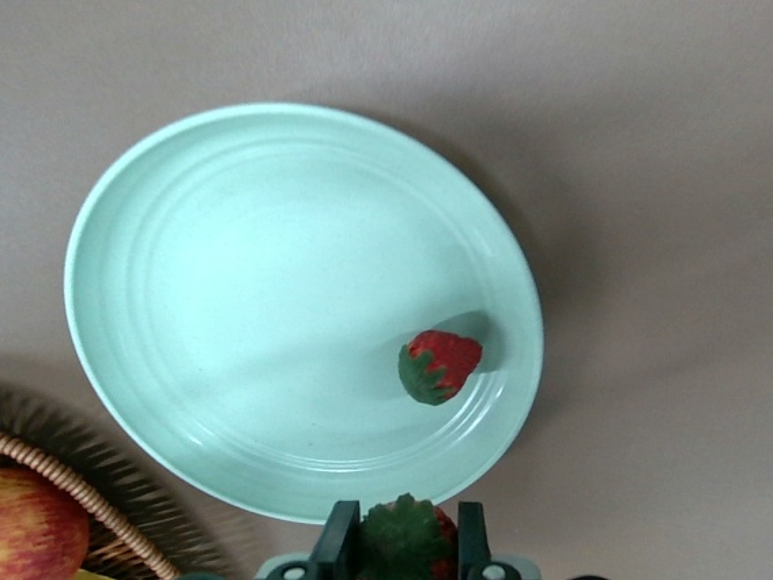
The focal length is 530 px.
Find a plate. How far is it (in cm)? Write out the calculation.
Position in the image: (192, 272)
Endpoints: (76, 349), (530, 271)
Size in pixels = √((530 − 76)² + (349 − 271)²) = 461 px
Physical size ≈ 19.2 cm
Distance from the camera = focal length × physical size / size in pixels = 530 × 19.2 / 461 = 22.1 cm
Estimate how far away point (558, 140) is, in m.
0.205
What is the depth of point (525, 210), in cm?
21.8
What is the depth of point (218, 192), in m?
0.212
